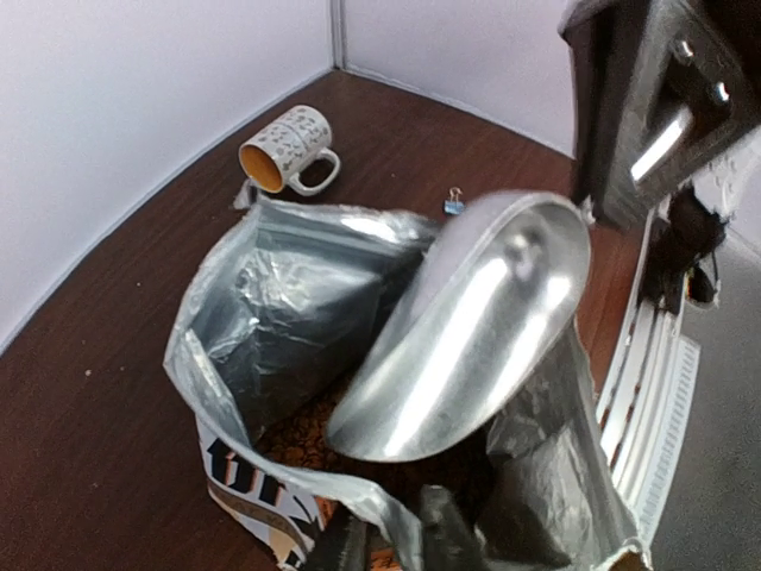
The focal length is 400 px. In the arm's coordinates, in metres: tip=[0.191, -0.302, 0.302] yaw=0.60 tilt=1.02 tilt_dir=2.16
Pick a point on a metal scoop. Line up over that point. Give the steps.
Metal scoop: pixel (492, 296)
Spot straight below the gripper: (386, 528)
Offset right in the image: about 0.030 m
Offset up in the image: about 0.062 m
Image right, in the arm's axes = (cos(yaw), sin(yaw)) = (cos(0.60), sin(0.60)) = (0.825, 0.565)
Image up, in the arm's axes = (-sin(yaw), cos(yaw)) = (-0.565, 0.825)
Move = offset right * image right + offset up * image up = 0.030 * (0.825, 0.565) + 0.062 * (-0.565, 0.825) = (-0.010, 0.068) m
Target = tip + move = (0.191, -0.302) + (-0.010, 0.068) = (0.181, -0.234) m
Length of the move = sqrt((-0.010)^2 + 0.068^2) = 0.069 m
Lined up to begin with (within 0.02 m)? 0.069 >= 0.02, so no
